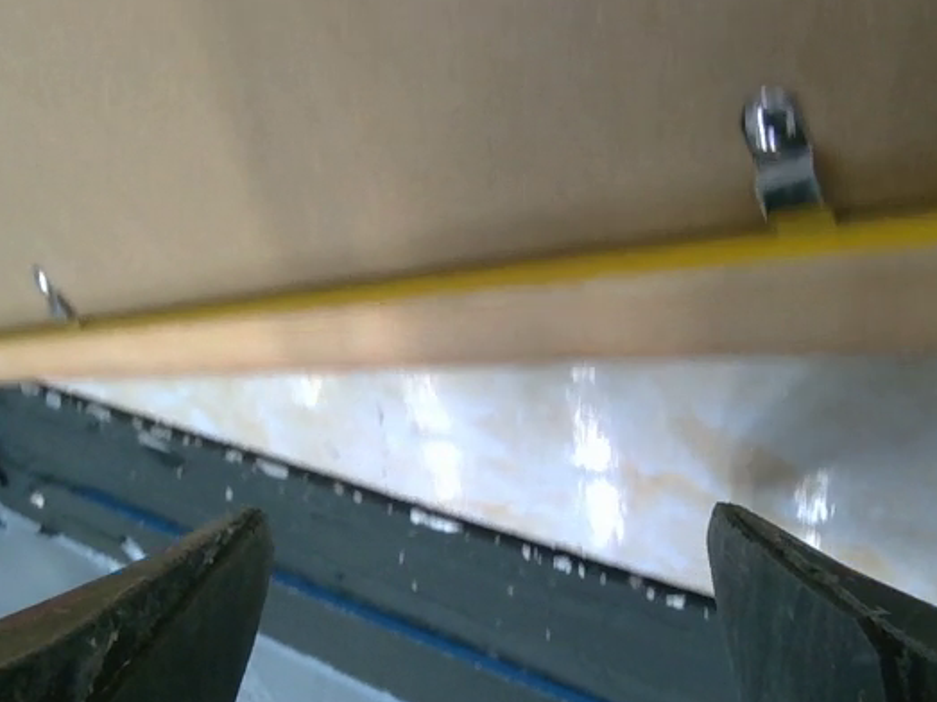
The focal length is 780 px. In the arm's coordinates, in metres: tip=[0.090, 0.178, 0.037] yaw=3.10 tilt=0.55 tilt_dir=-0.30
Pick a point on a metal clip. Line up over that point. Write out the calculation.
Metal clip: pixel (780, 153)
Spot straight below the gripper: (552, 434)
Offset right in the picture ~ 0.033 m
Offset up in the picture ~ 0.073 m
Picture right, in the arm's axes = (cos(yaw), sin(yaw)) = (cos(3.10), sin(3.10)) = (-0.999, 0.042)
Picture up, in the arm's axes = (-sin(yaw), cos(yaw)) = (-0.042, -0.999)
Move = offset right * picture right + offset up * picture up = 0.033 * (-0.999, 0.042) + 0.073 * (-0.042, -0.999) = (-0.036, -0.072) m
Target = tip + move = (0.090, 0.178) + (-0.036, -0.072) = (0.054, 0.106) m
Length of the move = sqrt((-0.036)**2 + (-0.072)**2) = 0.080 m
Already lined up (within 0.02 m)? 0.080 >= 0.02, so no
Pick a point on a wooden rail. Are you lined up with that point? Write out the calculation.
Wooden rail: pixel (645, 305)
Spot straight below the gripper: (552, 434)
Offset right in the picture ~ 0.019 m
Offset up in the picture ~ 0.046 m
Picture right, in the arm's axes = (cos(yaw), sin(yaw)) = (cos(3.10), sin(3.10)) = (-0.999, 0.042)
Picture up, in the arm's axes = (-sin(yaw), cos(yaw)) = (-0.042, -0.999)
Move = offset right * picture right + offset up * picture up = 0.019 * (-0.999, 0.042) + 0.046 * (-0.042, -0.999) = (-0.021, -0.045) m
Target = tip + move = (0.090, 0.178) + (-0.021, -0.045) = (0.069, 0.133) m
Length of the move = sqrt((-0.021)**2 + (-0.045)**2) = 0.050 m
Lined up (within 0.02 m)? 0.050 >= 0.02, so no
